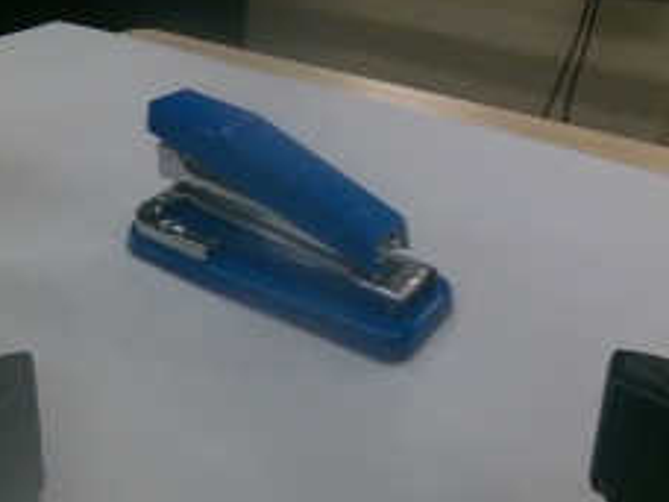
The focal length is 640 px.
Estimate the physical length of the stapler at (268, 227) from the picture. [inches] Format: JSON
Answer:
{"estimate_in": 5.1}
Range to the stapler at (268, 227) (inches)? Format: JSON
Answer:
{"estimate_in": 9.6}
How wide should I open the fingers to get around the stapler at (268, 227) (inches)? Format: JSON
Answer:
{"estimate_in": 2.3}
